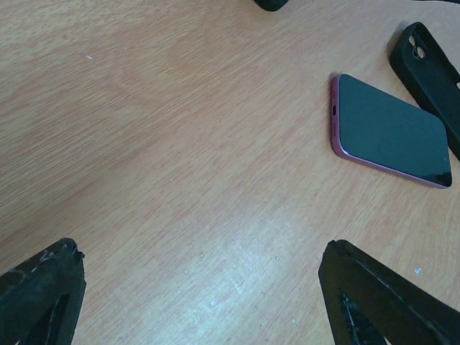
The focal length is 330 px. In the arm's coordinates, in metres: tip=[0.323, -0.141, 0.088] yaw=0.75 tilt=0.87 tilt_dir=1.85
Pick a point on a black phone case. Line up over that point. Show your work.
Black phone case: at (423, 67)
Where the gripper would land: (126, 249)
Error right in the picture ≈ 0.290 m
Error up in the picture ≈ 0.178 m
Picture right, in the arm's axes = (cos(yaw), sin(yaw)) = (cos(0.75), sin(0.75)) = (0.732, 0.682)
Picture up, in the arm's axes = (-sin(yaw), cos(yaw)) = (-0.682, 0.732)
Move = error right · picture right + error up · picture up = 0.290 · (0.732, 0.682) + 0.178 · (-0.682, 0.732) = (0.091, 0.328) m
New position = tip + move = (0.323, -0.141) + (0.091, 0.328) = (0.414, 0.187) m
Distance to move = √(0.091² + 0.328²) = 0.340 m
Already lined up (within 0.02 m)? 0.340 ≥ 0.02, so no
